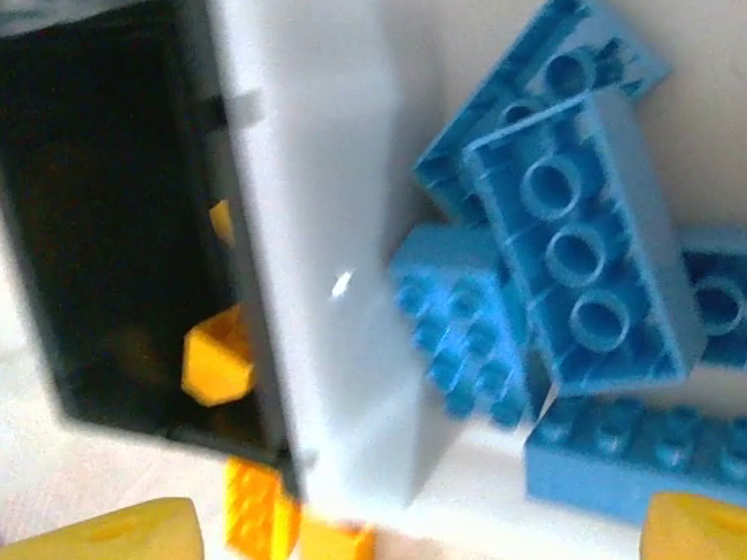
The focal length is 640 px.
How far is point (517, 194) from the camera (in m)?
0.15
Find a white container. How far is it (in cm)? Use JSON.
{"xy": [363, 13], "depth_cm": 15.3}
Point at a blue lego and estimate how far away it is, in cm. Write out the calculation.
Pixel: (565, 181)
Endpoints: (539, 113), (646, 387)
Apparent size = sqrt((646 - 539)^2 + (387 - 113)^2) = 294 px
Physical size: about 6.4 cm
Distance from the camera = focal length * physical size / apparent size = 640 * 6.4 / 294 = 13.9 cm
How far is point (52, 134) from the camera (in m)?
0.21
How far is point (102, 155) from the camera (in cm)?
22.7
